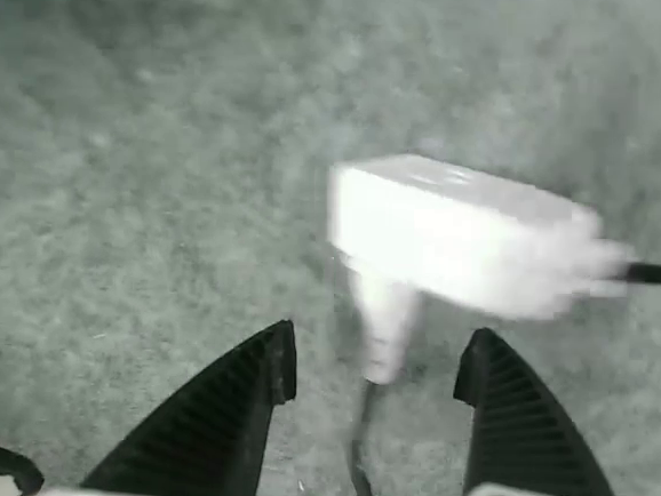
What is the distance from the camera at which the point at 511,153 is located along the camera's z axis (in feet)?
0.423

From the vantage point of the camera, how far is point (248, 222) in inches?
5.54

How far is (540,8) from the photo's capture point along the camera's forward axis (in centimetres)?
11.5

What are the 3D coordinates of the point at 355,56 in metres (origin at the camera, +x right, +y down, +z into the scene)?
(0.006, -0.045, 0.121)

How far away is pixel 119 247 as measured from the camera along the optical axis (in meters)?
0.146

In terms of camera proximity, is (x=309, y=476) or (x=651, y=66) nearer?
(x=651, y=66)

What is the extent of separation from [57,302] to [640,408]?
18.3cm

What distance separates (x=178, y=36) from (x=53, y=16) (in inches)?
1.13

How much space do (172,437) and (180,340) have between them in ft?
0.240

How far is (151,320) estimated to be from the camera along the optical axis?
156mm

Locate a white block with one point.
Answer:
(460, 233)

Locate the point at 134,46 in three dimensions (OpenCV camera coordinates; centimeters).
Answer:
(-4.5, -4.7, 12.3)

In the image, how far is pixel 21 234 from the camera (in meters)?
0.146

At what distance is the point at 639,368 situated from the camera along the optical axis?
15.5 centimetres

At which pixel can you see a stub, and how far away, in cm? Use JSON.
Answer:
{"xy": [384, 321], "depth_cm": 15.2}

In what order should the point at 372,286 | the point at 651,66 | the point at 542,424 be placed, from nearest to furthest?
the point at 542,424, the point at 651,66, the point at 372,286

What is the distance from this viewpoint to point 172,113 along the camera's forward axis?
12.9 centimetres

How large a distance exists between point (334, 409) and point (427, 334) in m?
0.041
